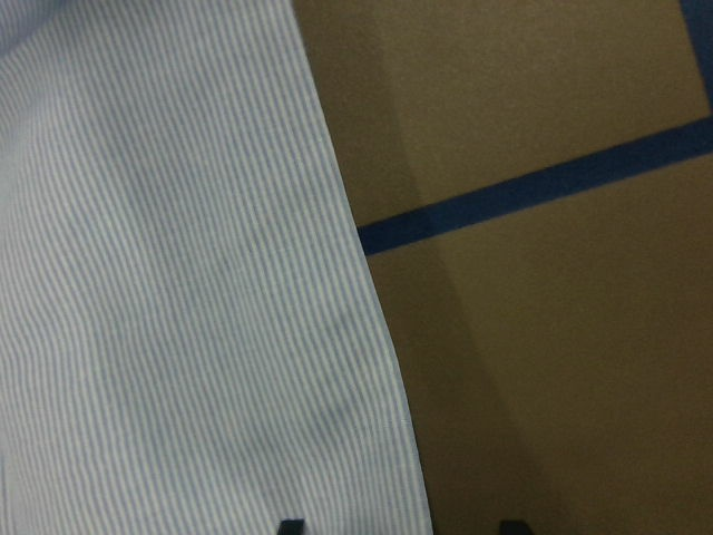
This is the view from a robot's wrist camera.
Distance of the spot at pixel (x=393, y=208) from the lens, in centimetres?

16.3

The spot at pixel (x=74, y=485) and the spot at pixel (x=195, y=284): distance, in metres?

0.087

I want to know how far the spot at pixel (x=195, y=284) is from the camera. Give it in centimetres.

17.2

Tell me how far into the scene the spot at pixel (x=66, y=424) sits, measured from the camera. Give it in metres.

0.184

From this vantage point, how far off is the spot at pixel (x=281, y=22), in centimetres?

15.6

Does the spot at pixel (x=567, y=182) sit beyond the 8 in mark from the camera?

No

